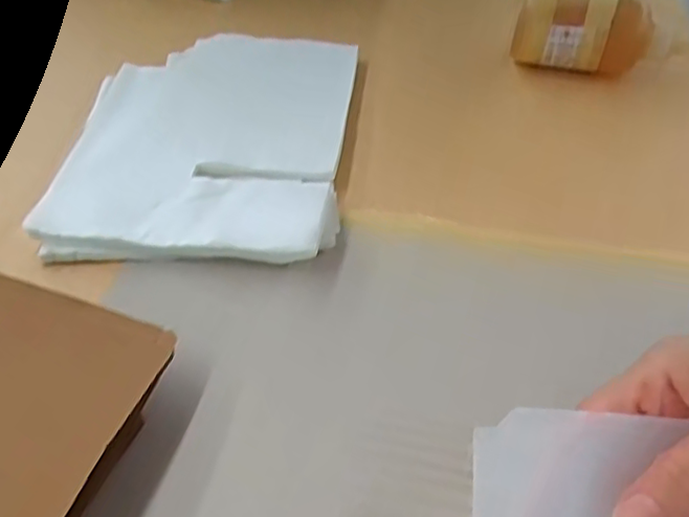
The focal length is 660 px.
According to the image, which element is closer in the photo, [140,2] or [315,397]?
[315,397]

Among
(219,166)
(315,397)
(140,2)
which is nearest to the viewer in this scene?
(315,397)

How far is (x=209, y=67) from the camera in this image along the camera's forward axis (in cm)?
50.0

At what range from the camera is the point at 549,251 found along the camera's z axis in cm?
39.0

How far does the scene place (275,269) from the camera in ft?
1.243

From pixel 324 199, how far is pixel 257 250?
0.056 meters

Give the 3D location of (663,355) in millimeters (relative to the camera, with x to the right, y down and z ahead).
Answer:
(121, 37, 249)

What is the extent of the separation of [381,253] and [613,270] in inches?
5.25

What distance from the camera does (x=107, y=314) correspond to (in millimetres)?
332

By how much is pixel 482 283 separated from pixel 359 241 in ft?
0.250

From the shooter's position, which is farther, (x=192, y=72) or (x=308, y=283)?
(x=192, y=72)

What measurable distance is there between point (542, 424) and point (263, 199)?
226 millimetres

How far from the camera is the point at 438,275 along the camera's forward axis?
381 mm

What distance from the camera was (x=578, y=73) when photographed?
1.684ft

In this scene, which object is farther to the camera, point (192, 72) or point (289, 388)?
point (192, 72)

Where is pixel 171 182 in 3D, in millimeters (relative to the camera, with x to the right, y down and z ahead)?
(-109, -48, 415)

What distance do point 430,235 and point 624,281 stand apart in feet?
0.372

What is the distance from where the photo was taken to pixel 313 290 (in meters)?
0.372

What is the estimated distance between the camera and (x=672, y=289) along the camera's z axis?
368mm

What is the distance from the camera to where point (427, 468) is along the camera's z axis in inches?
11.86

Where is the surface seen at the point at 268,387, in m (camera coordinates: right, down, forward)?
(-0.038, 0.065, 0.329)

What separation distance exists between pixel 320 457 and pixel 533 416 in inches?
3.99

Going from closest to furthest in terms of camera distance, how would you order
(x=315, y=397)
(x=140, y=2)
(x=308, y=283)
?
(x=315, y=397) → (x=308, y=283) → (x=140, y=2)
